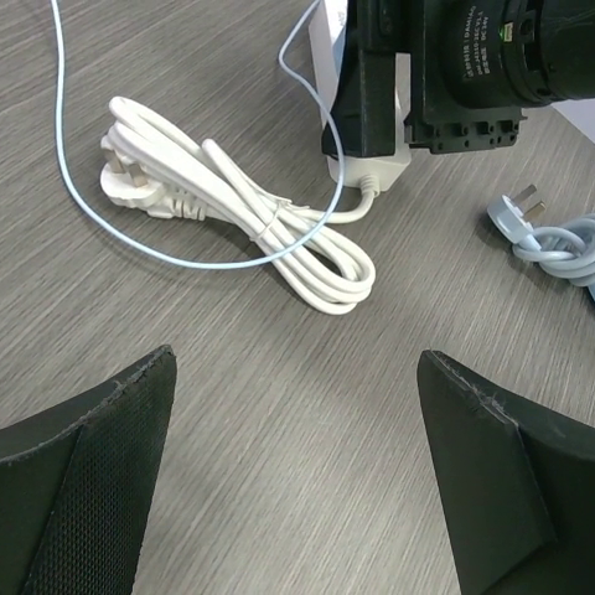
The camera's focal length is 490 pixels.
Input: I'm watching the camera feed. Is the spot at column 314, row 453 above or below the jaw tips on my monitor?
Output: below
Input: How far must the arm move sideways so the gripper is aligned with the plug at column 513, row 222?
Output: 15.4 centimetres right
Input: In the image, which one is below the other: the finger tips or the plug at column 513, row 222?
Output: the finger tips
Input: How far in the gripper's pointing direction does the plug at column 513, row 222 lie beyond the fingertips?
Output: 19.2 centimetres
